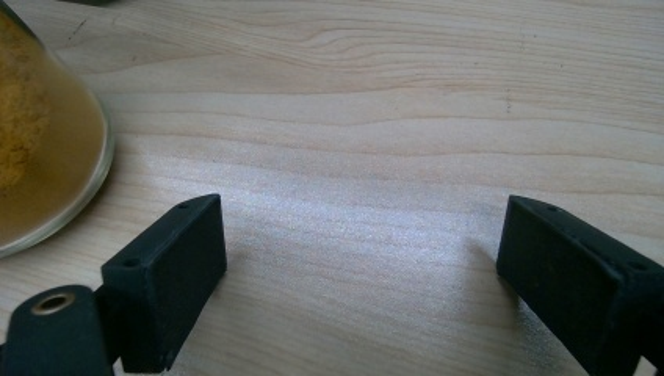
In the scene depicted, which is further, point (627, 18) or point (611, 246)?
point (627, 18)

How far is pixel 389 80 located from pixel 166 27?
0.06 meters

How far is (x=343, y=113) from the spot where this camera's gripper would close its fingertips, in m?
0.05

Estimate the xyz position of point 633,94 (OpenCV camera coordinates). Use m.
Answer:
(0.058, -0.018, 0.065)

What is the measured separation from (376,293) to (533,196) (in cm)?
3.1

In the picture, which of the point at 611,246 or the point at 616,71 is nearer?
the point at 611,246

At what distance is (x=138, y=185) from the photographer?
6.2 cm

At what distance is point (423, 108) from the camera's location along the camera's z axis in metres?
0.07

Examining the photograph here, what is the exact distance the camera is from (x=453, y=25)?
77mm

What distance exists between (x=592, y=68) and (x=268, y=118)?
0.07 meters

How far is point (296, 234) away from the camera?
0.184 ft

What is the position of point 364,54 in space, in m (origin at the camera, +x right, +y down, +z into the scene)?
(0.007, -0.029, 0.074)

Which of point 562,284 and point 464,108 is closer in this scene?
point 562,284

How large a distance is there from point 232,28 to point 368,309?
0.07 meters

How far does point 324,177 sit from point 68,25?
7.8cm

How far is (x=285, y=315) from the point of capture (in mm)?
50

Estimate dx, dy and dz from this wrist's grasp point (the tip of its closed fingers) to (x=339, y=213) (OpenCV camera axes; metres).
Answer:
(-0.008, -0.002, -0.055)

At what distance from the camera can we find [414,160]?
6.1cm

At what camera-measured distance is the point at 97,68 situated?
0.251 feet

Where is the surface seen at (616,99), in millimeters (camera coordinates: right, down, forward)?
(55, -17, 65)

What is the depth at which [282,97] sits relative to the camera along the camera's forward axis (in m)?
0.07

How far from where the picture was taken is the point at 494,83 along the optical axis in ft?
0.22

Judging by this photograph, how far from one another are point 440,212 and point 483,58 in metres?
0.04

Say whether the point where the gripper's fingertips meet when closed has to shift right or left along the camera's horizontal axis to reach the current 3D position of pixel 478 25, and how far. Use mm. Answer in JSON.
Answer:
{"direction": "right", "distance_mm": 24}
